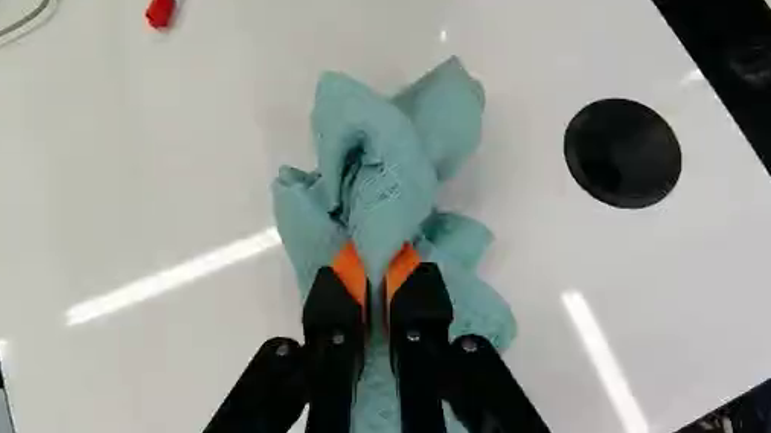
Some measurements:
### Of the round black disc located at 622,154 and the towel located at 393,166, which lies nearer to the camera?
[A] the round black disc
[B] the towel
[B] the towel

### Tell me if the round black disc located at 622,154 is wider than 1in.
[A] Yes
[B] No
[A] Yes

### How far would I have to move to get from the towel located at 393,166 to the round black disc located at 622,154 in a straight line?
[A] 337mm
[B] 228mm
[B] 228mm

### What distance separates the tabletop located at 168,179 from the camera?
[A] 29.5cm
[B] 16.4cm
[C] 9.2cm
[A] 29.5cm

